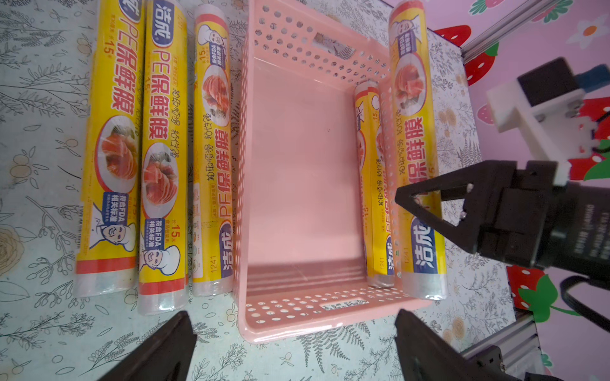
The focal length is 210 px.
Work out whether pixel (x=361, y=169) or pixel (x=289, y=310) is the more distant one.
Pixel (x=361, y=169).
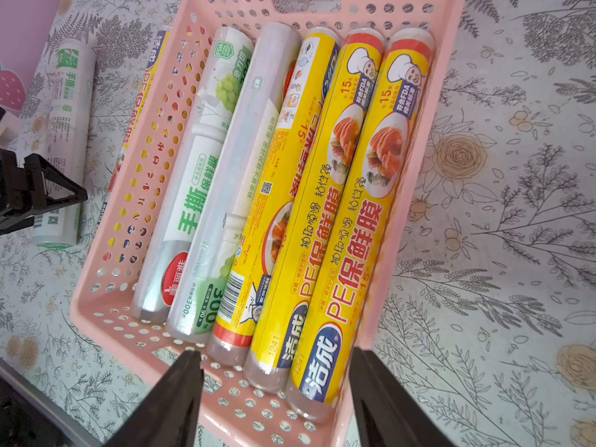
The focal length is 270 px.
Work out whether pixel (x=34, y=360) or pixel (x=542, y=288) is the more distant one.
Pixel (x=34, y=360).
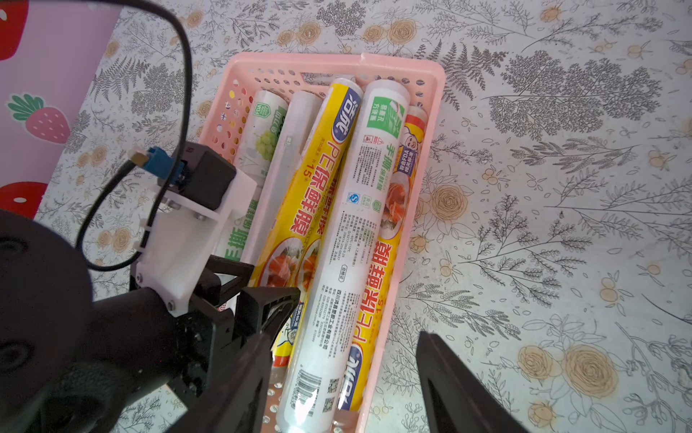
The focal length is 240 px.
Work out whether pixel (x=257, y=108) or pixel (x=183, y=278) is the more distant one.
Pixel (x=257, y=108).
